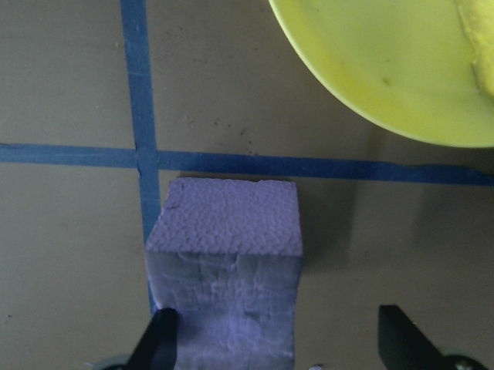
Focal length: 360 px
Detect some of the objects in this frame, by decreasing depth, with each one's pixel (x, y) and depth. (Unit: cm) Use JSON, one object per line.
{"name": "yellow plate", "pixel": [404, 66], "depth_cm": 14.5}
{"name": "purple foam block", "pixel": [225, 254], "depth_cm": 12.2}

